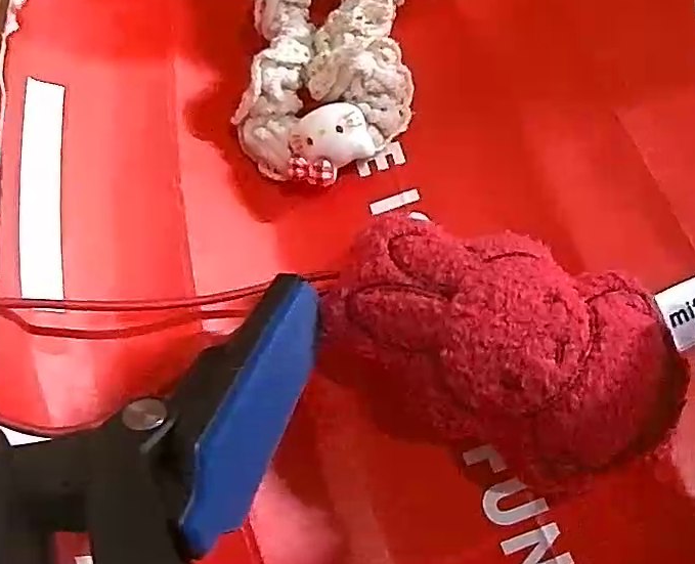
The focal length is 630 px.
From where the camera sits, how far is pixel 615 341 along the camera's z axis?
0.106 metres

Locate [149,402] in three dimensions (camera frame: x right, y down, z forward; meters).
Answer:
(-0.030, 0.019, 0.091)

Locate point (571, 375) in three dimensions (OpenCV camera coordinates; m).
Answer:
(0.037, 0.017, 0.104)

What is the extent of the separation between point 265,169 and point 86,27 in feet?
0.213

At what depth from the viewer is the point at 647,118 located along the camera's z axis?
14.4 cm

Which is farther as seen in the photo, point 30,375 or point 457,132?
point 457,132

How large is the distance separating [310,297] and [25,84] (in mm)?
88

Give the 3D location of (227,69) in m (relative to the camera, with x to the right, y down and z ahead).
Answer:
(-0.036, -0.058, 0.171)

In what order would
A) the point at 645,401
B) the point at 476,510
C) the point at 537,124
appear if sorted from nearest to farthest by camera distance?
the point at 645,401, the point at 476,510, the point at 537,124

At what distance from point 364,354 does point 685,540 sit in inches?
3.05

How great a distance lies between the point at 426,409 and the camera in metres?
0.116

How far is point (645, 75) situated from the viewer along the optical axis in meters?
0.148

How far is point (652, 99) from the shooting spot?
0.476 feet

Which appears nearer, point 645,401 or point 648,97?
point 645,401

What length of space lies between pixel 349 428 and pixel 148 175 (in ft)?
0.242

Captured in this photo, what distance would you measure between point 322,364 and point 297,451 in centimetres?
2.1

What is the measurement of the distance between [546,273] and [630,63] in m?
0.077

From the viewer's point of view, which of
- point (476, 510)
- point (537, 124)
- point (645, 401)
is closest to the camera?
point (645, 401)

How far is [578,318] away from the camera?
0.353 ft

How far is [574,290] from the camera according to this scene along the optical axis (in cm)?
11.2

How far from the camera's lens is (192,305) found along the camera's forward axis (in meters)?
0.139

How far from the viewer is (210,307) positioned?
5.52 inches
